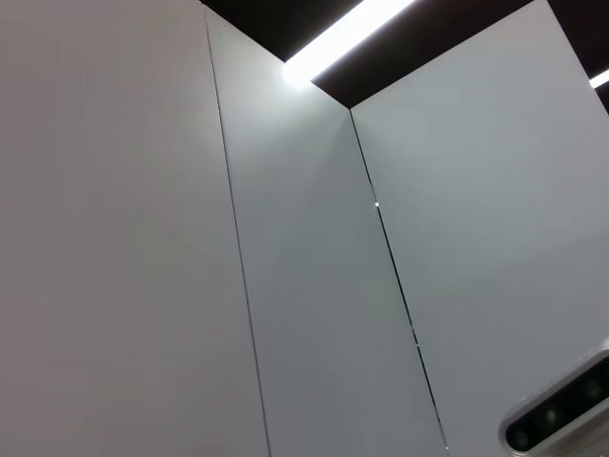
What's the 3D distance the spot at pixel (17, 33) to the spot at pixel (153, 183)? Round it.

That's roughly 8 inches.

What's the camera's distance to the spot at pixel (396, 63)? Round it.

It's about 124 inches away.

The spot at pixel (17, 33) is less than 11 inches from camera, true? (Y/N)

N

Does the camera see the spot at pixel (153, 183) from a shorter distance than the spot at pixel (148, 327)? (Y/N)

N

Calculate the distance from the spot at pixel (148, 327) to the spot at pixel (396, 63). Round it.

~111 inches

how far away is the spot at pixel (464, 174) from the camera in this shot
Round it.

Approximately 44 inches.

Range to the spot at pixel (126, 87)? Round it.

Maybe 27 inches.

